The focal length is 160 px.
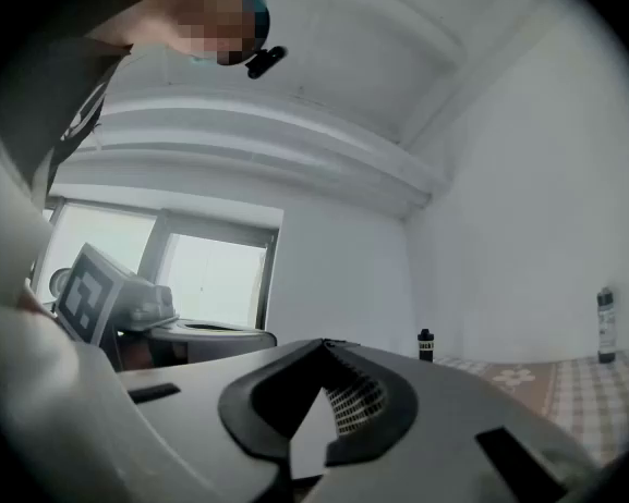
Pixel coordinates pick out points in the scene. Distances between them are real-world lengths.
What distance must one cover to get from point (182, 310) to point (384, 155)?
1561mm

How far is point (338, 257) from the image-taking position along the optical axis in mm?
1045

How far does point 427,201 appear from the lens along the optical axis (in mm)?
1112

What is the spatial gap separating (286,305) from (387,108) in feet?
7.500

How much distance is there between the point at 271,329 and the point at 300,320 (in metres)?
0.157

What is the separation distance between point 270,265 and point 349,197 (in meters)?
0.766

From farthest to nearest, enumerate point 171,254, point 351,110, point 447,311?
point 351,110 → point 171,254 → point 447,311

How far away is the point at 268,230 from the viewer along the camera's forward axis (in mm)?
1222

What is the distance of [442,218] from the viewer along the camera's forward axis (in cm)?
98.0

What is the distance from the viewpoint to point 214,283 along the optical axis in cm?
98.8

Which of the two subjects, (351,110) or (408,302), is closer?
(408,302)

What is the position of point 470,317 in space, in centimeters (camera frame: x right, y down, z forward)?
(89.3, 37.8, 67.7)

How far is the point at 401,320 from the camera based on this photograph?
1034mm

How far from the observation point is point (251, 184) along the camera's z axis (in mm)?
1017

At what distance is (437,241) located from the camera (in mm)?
1000

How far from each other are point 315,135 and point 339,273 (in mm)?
823

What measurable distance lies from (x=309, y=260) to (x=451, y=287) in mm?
930

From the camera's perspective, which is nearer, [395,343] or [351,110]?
[395,343]

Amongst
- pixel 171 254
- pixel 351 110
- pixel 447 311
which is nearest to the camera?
pixel 447 311

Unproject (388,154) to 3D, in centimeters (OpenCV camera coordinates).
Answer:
(41.9, -56.3, 81.1)

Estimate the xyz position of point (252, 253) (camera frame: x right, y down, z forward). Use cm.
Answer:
(-44.7, 1.1, 114.4)

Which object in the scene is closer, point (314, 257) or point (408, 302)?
point (314, 257)

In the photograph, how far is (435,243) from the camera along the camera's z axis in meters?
1.013
